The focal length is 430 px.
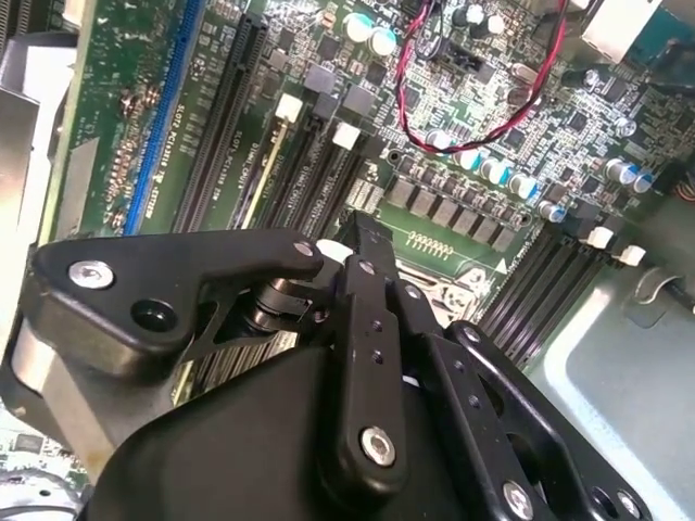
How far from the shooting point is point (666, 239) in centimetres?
18.7

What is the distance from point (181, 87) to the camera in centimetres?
14.3

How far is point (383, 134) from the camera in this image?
0.16 m

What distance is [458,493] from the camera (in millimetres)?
69

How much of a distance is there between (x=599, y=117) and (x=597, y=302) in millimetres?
90

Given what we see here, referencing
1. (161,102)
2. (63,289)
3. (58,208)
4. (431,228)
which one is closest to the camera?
(63,289)

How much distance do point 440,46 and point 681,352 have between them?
15.2cm

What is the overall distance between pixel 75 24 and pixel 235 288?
0.06 m

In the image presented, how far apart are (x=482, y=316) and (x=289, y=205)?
4.23 inches

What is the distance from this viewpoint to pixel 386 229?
0.511ft

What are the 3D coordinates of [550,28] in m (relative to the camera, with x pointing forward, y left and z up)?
(0.146, -0.070, 0.079)

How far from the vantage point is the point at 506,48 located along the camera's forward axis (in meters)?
0.15

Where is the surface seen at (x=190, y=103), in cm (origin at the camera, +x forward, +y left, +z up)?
(14.7, 5.4, 5.4)

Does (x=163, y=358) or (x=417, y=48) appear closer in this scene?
(x=163, y=358)

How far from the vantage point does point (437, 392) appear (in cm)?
8.4

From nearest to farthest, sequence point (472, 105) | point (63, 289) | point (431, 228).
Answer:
1. point (63, 289)
2. point (472, 105)
3. point (431, 228)

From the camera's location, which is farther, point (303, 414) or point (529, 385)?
point (529, 385)

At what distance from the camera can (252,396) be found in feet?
0.22

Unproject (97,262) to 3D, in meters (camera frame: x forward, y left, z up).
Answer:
(0.069, 0.040, 0.000)

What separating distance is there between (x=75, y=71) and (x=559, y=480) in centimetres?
12.0

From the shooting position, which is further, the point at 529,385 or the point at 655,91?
the point at 655,91

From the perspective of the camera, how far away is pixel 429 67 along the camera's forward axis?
0.499 feet

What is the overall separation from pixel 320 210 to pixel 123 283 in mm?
106
